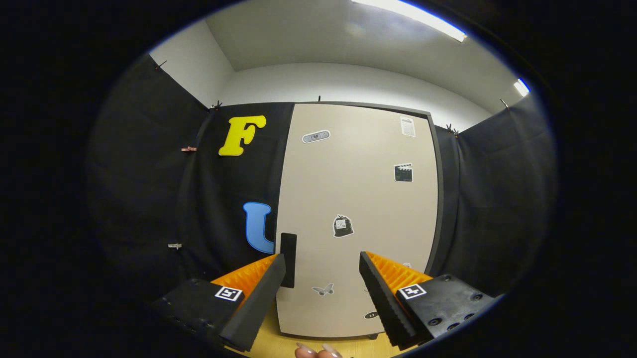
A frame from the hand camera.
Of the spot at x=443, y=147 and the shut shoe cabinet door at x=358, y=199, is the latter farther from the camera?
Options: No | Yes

No

